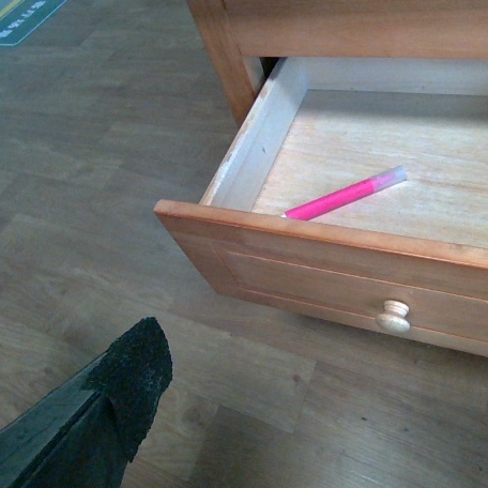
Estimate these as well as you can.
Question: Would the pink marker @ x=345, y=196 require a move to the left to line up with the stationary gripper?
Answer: yep

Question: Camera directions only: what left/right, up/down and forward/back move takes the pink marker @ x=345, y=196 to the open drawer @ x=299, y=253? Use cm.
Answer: left: 4.9, down: 5.2, back: 11.9

